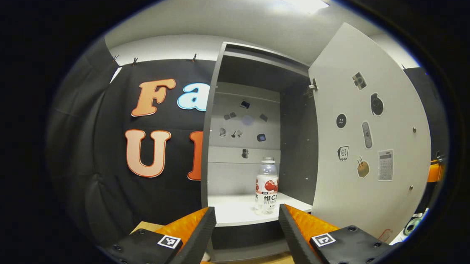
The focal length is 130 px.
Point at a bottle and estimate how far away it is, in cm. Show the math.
Location: (267, 181)
Edge pixels: (255, 185), (278, 186)
Apparent span = sqrt((278 - 255)**2 + (186 - 185)**2) = 23 px
Real span ~ 6.4 cm
Distance from the camera = focal length * real span / apparent span = 130 * 6.4 / 23 = 36.2 cm
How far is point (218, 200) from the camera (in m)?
0.484
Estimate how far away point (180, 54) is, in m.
0.778
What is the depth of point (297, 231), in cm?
8.4
